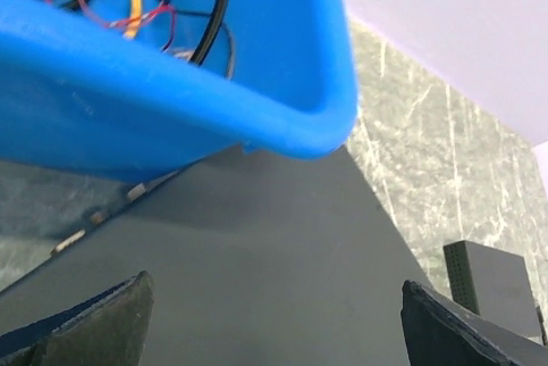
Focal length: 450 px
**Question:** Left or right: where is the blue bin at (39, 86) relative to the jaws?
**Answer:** left

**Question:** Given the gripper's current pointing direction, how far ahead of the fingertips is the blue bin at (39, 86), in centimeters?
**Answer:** 3.8

